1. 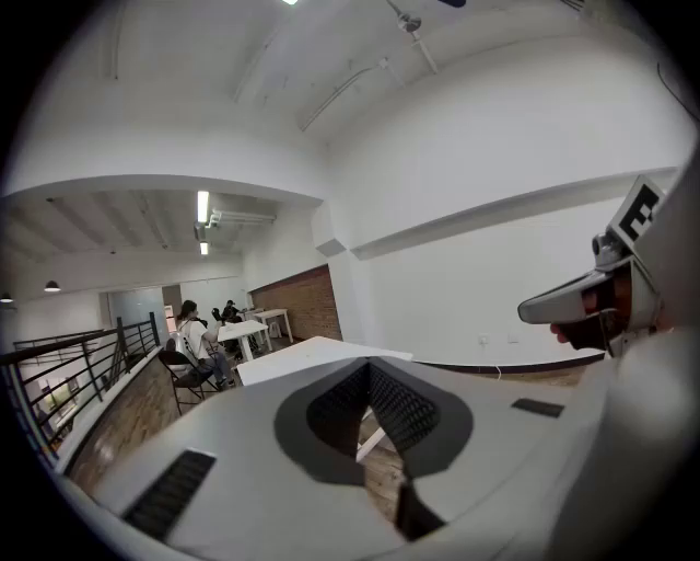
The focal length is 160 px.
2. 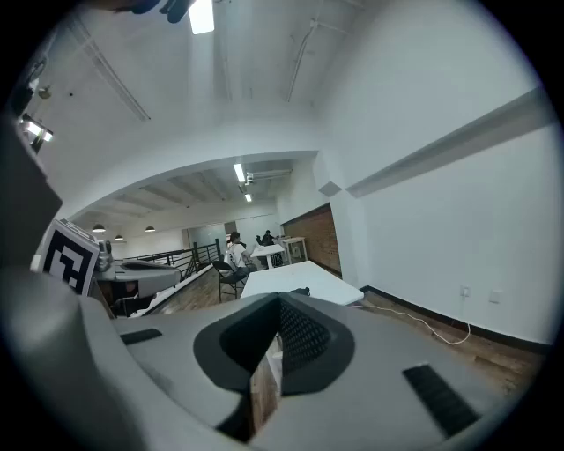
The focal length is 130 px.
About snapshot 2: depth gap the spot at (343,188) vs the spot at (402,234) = 515 millimeters.
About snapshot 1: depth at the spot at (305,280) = 2563 millimeters.
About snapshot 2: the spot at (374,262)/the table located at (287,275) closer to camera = The table located at (287,275).
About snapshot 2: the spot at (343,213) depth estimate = 1614 millimeters.
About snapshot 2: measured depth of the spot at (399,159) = 804 millimeters.
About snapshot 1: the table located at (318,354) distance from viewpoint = 799 millimeters.
